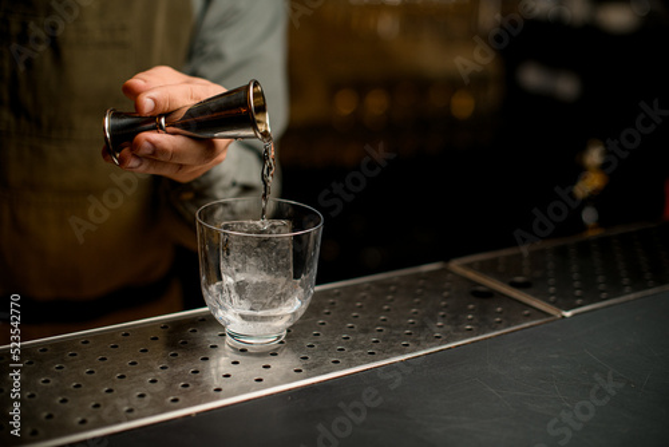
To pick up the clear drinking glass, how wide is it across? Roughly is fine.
I'd put it at 0.08 m.
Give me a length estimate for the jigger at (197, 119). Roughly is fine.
Roughly 0.11 m.
